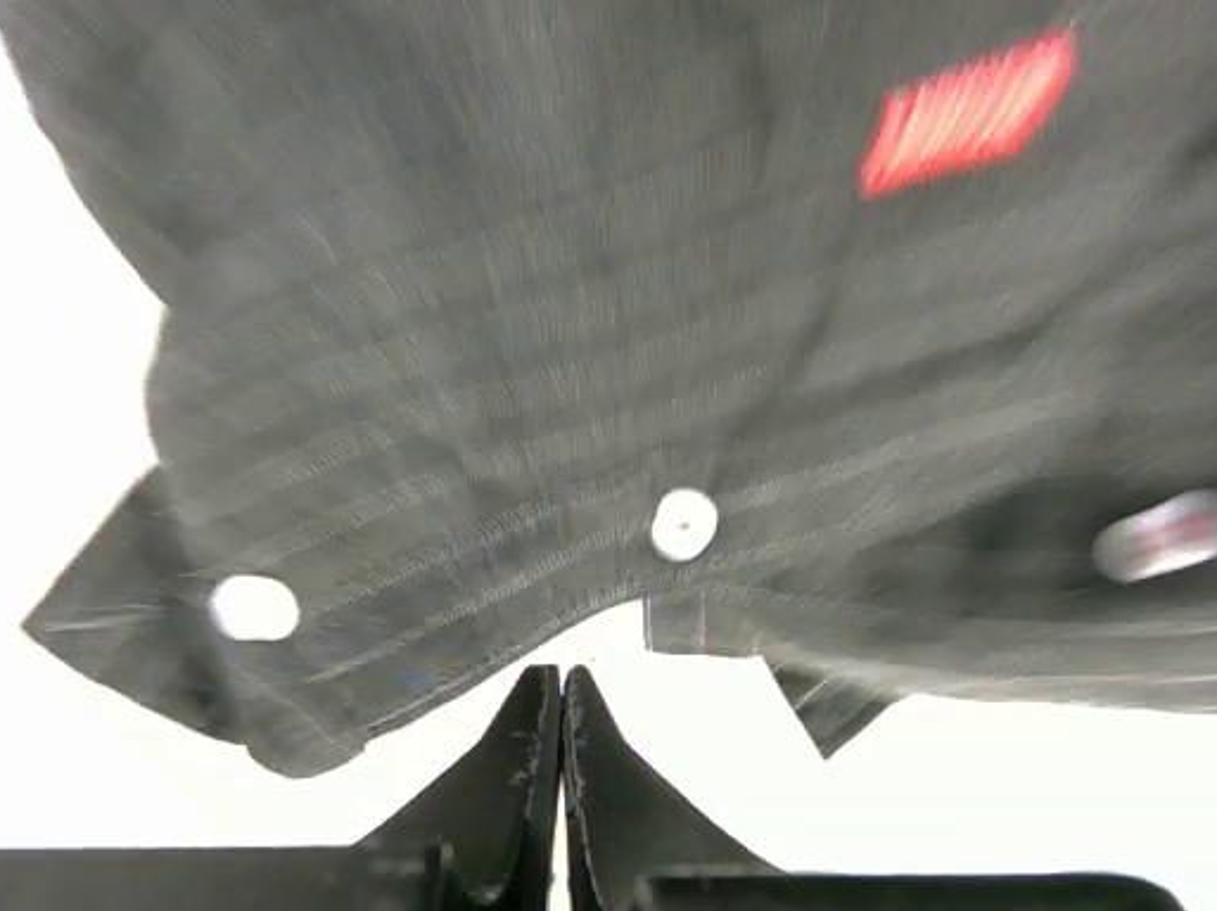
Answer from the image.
1. I'm wondering whether the red tag is less wide than 0.04m. Write 1 for yes and 0 for no.
1
2. How far away does the red tag sit from the point where this was shot (m)? Roughly is fine.
0.16m
